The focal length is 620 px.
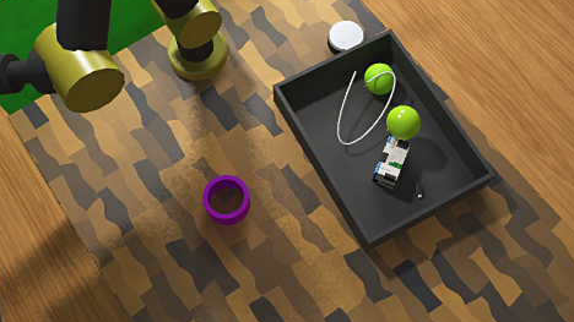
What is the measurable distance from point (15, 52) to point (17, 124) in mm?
162

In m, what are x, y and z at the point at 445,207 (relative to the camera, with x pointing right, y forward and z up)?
(0.332, 1.294, -0.097)

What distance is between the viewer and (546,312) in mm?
1224

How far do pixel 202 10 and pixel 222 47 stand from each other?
0.624 feet

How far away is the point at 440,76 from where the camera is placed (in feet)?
7.685

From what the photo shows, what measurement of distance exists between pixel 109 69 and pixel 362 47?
0.611 m

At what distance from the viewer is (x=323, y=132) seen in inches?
54.10

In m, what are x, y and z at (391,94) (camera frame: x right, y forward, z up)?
(0.227, 1.342, 0.144)

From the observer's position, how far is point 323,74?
4.574 feet

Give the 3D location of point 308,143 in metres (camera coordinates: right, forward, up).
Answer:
(0.045, 1.286, 0.036)

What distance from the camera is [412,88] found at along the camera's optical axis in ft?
4.626

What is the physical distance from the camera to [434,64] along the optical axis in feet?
7.752

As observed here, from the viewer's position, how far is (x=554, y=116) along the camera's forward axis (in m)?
2.272

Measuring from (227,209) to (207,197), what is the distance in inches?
2.21

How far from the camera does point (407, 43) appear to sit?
7.871ft

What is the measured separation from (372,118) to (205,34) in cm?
40.8

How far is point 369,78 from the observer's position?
136.1 centimetres
